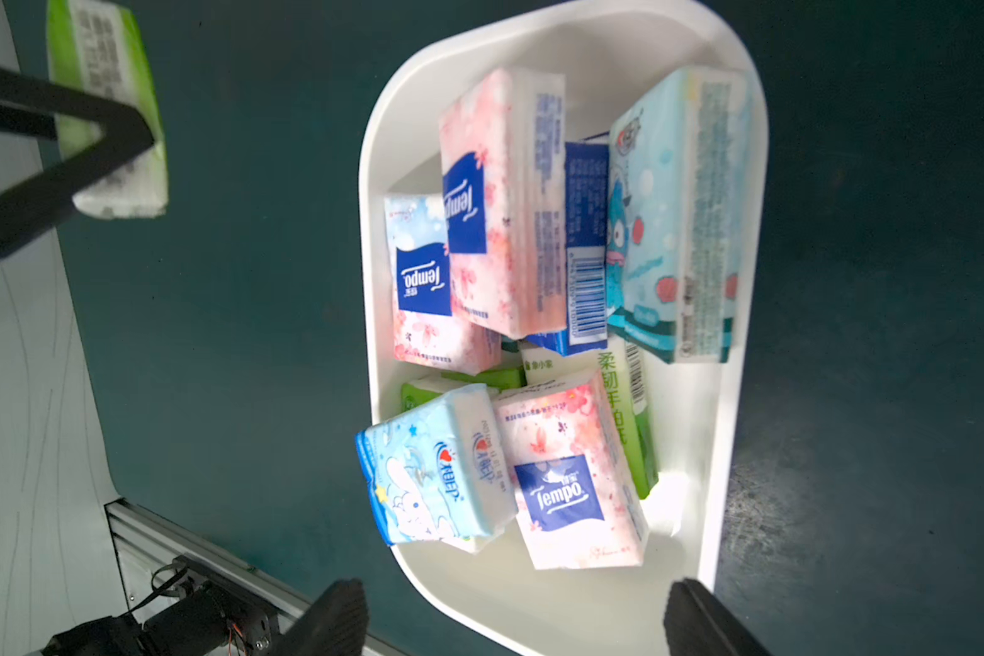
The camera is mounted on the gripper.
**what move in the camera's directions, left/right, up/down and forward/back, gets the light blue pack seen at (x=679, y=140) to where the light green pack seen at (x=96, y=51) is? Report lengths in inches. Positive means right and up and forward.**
-8.1, +2.2, +1.9

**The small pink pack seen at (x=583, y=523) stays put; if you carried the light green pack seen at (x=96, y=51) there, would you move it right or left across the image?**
right

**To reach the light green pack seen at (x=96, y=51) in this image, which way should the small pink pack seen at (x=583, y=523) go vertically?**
up

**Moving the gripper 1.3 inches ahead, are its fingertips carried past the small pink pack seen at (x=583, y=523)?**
No

